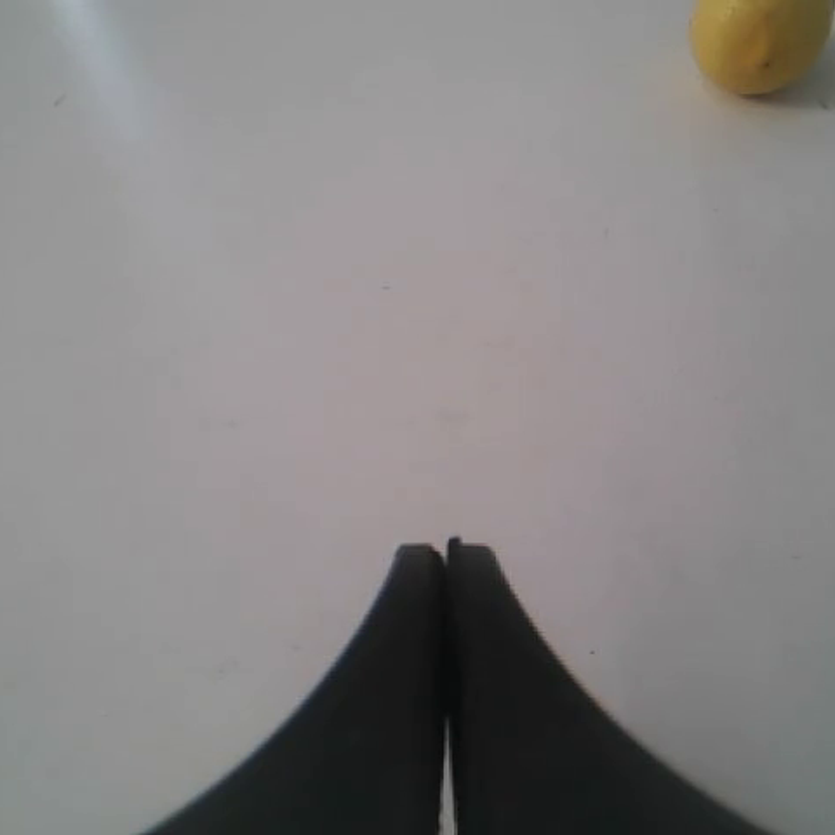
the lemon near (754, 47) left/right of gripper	Right
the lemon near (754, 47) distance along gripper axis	26.6 cm
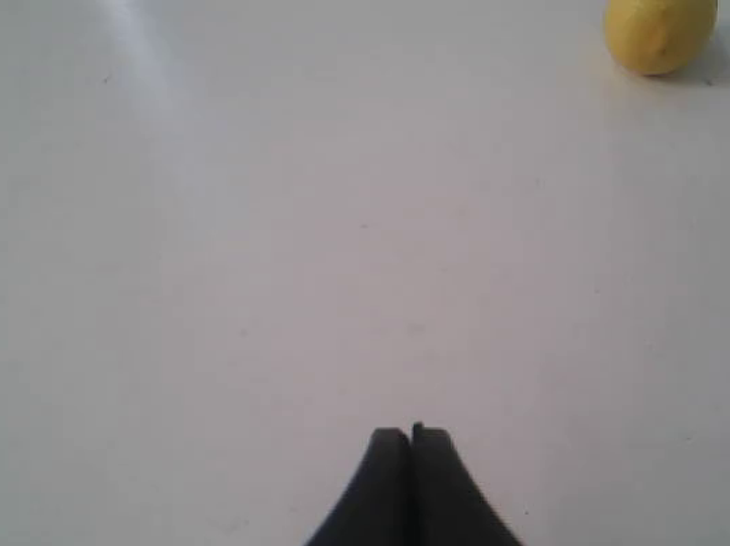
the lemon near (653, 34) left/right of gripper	Right
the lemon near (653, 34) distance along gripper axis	26.5 cm
